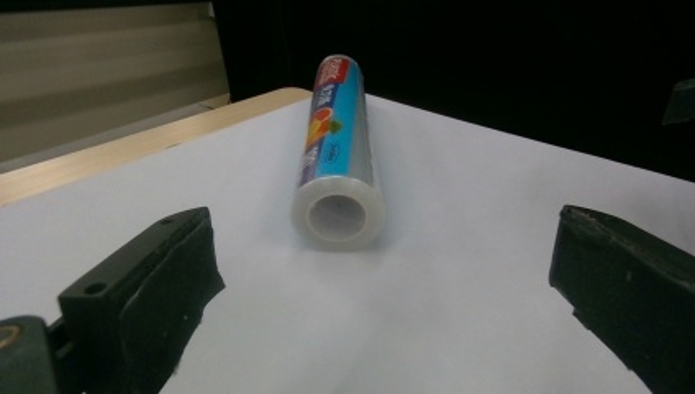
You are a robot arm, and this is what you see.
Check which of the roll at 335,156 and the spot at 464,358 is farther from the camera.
The roll at 335,156 is the farther one.
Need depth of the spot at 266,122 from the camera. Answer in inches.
Somewhere near 15.9 inches.
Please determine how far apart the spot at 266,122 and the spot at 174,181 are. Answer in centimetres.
Somewhere around 14.3 centimetres.
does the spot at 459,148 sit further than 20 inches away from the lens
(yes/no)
No
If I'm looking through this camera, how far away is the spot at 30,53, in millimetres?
Its depth is about 1053 millimetres.
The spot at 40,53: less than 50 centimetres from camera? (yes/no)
No
